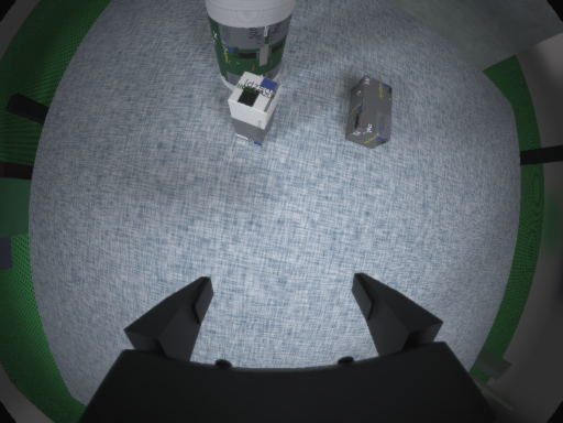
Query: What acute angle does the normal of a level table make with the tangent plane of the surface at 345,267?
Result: Roughly 90 degrees
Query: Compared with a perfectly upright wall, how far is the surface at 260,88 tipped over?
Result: Roughly 90 degrees
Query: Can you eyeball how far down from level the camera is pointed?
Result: Roughly 82 degrees
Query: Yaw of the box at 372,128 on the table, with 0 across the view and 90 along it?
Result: Roughly 78 degrees
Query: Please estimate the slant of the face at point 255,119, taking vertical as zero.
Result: Roughly 0 degrees
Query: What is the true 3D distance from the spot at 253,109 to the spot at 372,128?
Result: Roughly 12.9 centimetres
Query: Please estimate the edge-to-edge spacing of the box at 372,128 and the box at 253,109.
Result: Roughly 8.6 centimetres
